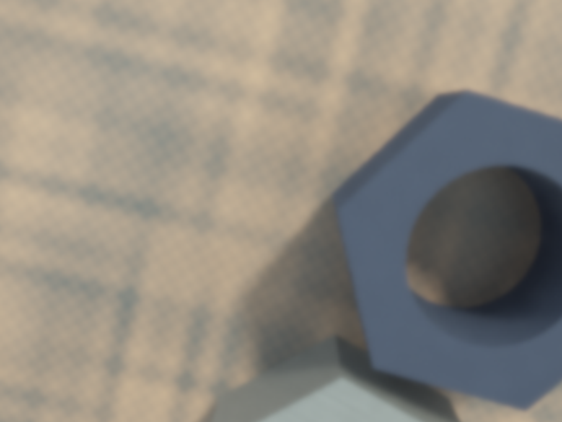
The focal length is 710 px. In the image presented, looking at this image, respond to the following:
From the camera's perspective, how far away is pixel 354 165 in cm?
11.2

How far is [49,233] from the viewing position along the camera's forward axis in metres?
0.115

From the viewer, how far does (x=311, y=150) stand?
11.2 cm

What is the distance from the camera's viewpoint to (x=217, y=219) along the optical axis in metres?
0.114

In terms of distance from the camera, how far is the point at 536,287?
10.7 centimetres

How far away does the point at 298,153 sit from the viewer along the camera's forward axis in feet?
0.368

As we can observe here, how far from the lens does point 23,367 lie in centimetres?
11.8

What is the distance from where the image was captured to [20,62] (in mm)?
112
